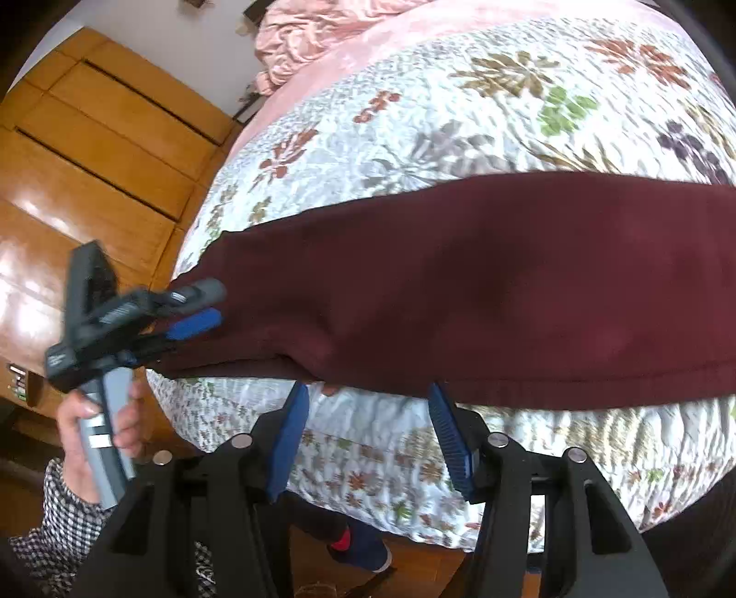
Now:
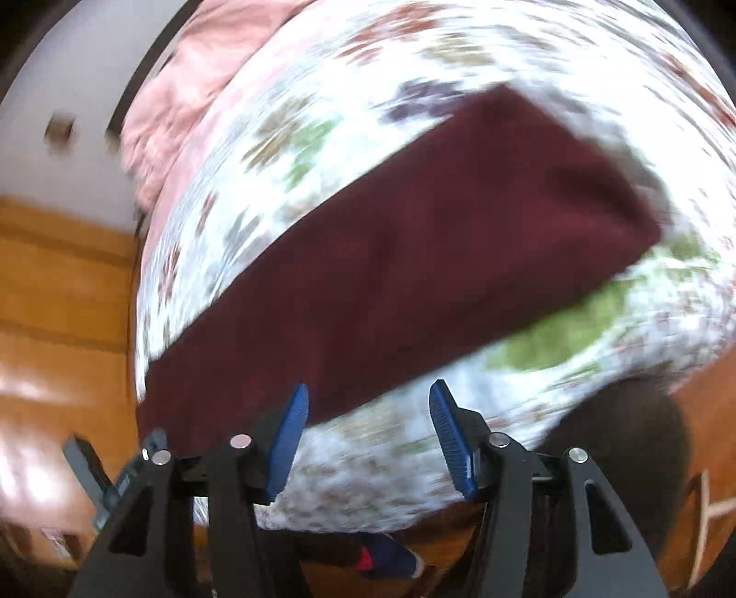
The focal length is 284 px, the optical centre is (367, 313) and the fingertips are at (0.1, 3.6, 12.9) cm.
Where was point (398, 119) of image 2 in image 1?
[664, 147]
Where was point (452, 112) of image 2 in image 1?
[714, 181]
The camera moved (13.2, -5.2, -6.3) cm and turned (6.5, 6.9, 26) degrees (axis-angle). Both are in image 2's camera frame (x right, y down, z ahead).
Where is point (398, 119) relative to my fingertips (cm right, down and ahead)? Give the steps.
In image 1: (664, 147)
Lens distortion: too large to triangulate
Estimated depth ≈ 20.1 cm
Right of the camera ≈ 2.6 cm
Down from the camera ≈ -16.7 cm
Offset = (right, down, depth) - fingertips = (2.6, -16.7, 20.1) - (0.1, 3.6, 12.9) = (2.5, -20.3, 7.2) cm
Between the fingers? no
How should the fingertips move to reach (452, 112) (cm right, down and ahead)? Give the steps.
In image 1: (714, 181)
Lens distortion: too large to triangulate
Estimated depth ≈ 16.9 cm
Right of the camera ≈ 6.5 cm
Down from the camera ≈ -15.4 cm
Offset = (right, down, depth) - fingertips = (6.5, -15.4, 16.9) - (0.1, 3.6, 12.9) = (6.4, -19.0, 4.0) cm
Between the fingers? no
